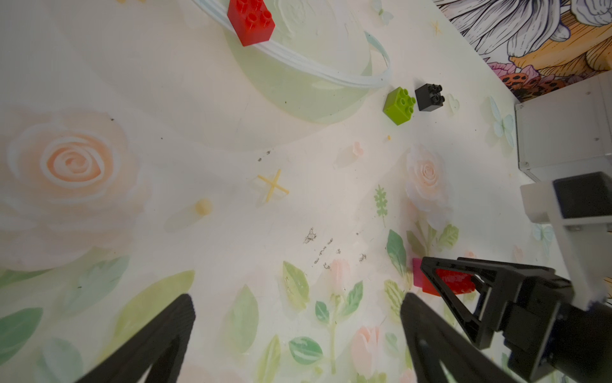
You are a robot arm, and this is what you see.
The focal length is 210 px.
* **point 388,199 camera range (centimeters):** 27.0
* **point 44,287 range from camera (centimeters):** 12.6
* **point 488,222 distance to camera (centimeters):** 37.7
* **point 235,118 range from camera (centimeters):** 19.5
* **point 222,249 distance to camera (centimeters):** 17.3
